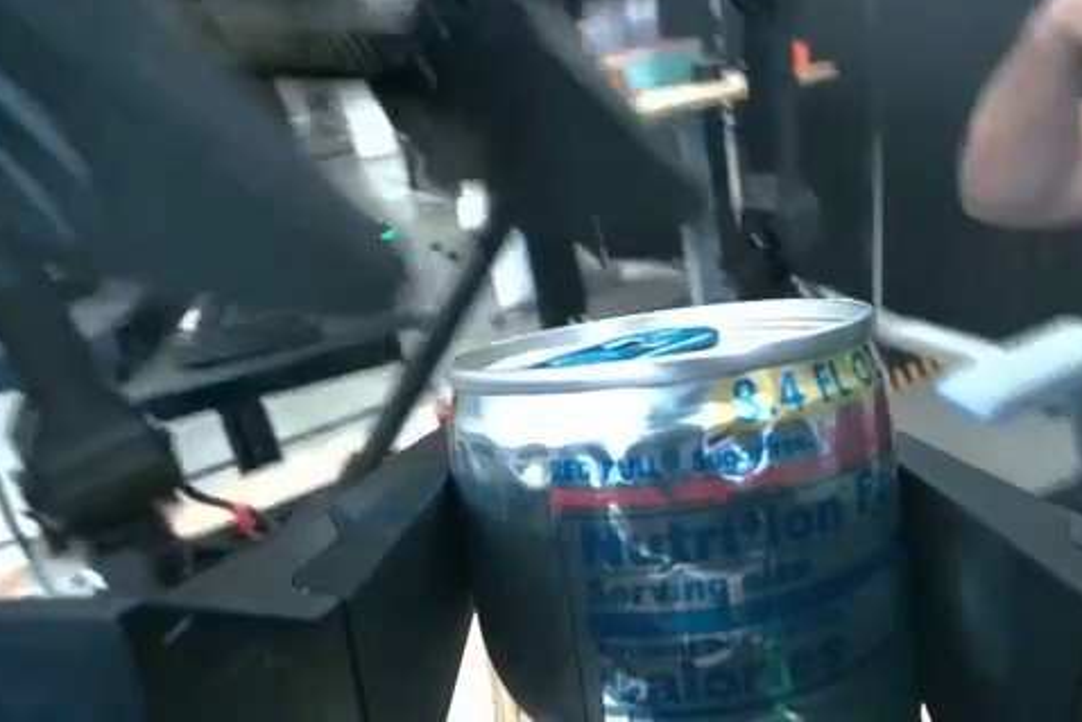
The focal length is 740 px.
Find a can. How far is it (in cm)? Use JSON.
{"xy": [673, 505], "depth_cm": 6.8}
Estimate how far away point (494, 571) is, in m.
0.079
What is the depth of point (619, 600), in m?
0.070
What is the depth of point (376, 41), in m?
0.153
